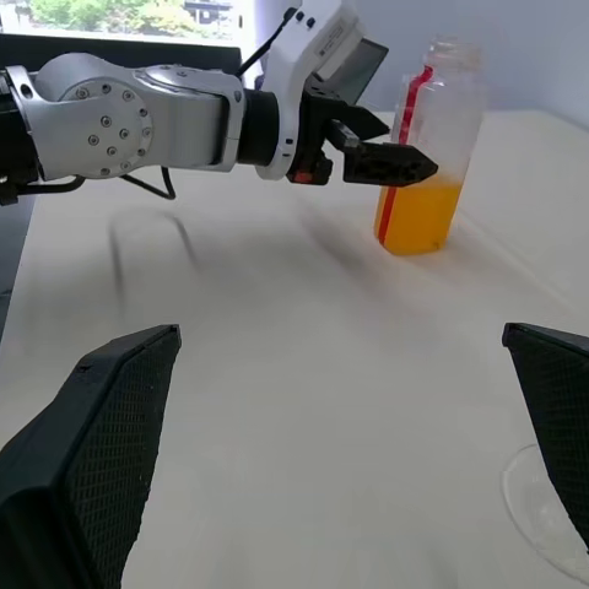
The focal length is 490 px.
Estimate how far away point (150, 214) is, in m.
0.420
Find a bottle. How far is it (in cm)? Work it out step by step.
Position in the image: (443, 104)
Endpoints: (401, 254), (459, 42)
Size in the image = √((459 - 401)² + (254 - 42)²) = 220 px
Actual size ≈ 15.7 cm
Depth = focal length × actual size / size in the image = 490 × 15.7 / 220 = 35.0 cm
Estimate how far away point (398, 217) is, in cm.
37.9
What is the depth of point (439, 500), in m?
0.227
